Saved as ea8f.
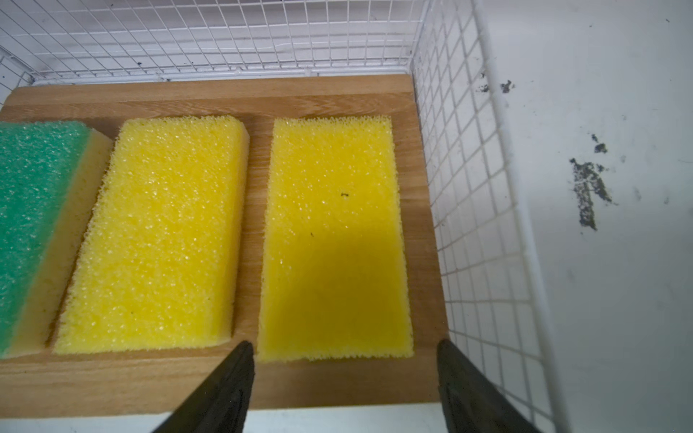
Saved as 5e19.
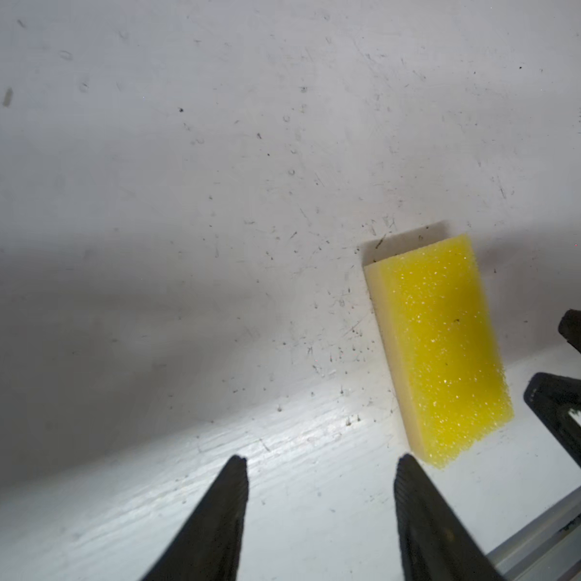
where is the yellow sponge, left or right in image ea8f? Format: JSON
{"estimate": "left"}
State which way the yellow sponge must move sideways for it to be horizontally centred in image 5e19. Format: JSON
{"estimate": "left"}
